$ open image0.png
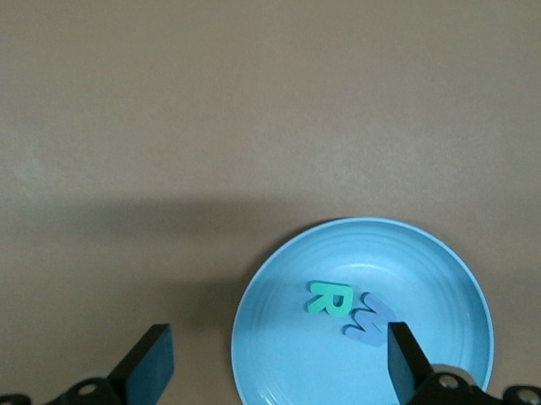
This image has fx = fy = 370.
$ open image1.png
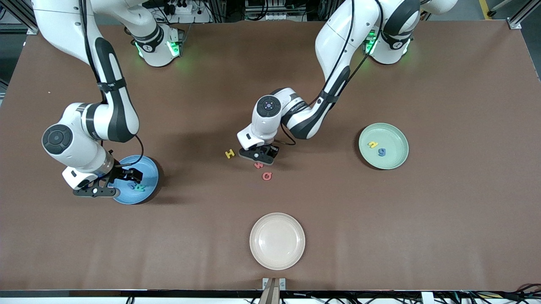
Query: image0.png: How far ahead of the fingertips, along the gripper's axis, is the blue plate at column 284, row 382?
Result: Around 11.4 cm
